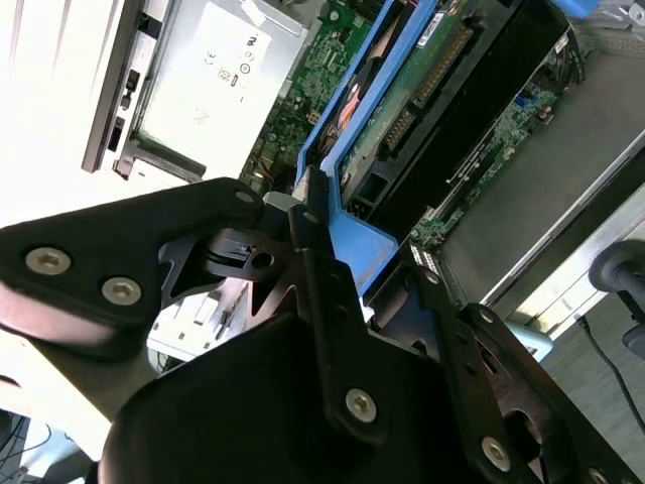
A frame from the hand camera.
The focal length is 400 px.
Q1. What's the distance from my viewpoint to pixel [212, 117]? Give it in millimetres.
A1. 276 mm

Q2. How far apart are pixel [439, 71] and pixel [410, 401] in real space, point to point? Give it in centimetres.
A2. 9.5 cm

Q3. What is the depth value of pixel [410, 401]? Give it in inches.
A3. 3.0 in

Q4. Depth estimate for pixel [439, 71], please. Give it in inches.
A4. 4.7 in

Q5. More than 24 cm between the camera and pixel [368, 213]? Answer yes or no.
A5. no

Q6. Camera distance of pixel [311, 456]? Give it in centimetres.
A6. 6.0 cm

